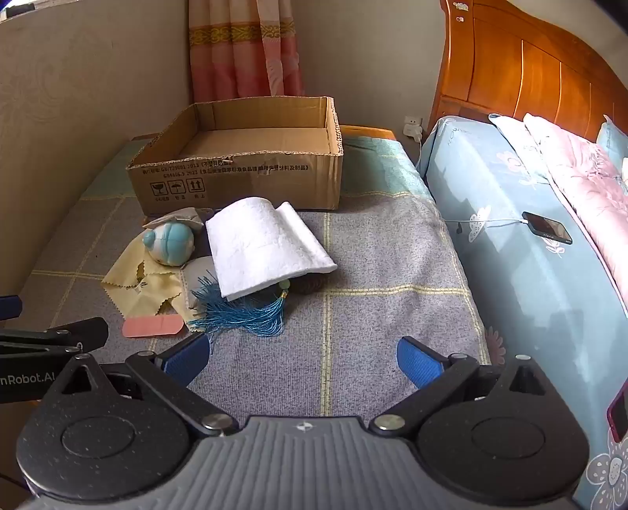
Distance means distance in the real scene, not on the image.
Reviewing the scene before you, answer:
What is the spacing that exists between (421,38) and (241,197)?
47.50 inches

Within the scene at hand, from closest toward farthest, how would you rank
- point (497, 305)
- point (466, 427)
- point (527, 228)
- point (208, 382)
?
point (466, 427) → point (208, 382) → point (527, 228) → point (497, 305)

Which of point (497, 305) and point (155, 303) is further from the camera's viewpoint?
point (497, 305)

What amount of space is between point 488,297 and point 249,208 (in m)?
0.67

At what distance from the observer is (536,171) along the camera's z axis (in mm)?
693

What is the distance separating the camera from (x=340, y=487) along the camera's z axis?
39 millimetres

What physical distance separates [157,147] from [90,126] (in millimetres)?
221

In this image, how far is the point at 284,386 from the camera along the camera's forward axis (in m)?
0.21

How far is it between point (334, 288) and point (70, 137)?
50.1 centimetres

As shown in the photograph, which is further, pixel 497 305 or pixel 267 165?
pixel 497 305

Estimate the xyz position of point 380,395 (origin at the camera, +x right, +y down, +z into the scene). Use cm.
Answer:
(5.9, 9.7, 20.5)

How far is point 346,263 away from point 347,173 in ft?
0.56

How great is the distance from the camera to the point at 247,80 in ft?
2.50

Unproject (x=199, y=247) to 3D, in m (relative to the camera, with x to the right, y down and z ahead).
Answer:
(-0.113, -0.024, 0.305)

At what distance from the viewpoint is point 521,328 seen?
50.7 cm

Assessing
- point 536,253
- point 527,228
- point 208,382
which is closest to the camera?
point 208,382

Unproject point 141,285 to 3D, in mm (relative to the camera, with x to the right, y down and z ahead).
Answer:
(-168, 16, 268)

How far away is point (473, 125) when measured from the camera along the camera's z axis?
906mm

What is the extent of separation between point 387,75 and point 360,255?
1.16 meters

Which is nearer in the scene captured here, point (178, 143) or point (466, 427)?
point (466, 427)

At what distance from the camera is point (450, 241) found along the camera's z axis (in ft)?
1.08

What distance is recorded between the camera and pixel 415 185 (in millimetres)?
390

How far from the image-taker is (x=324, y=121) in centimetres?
48.3
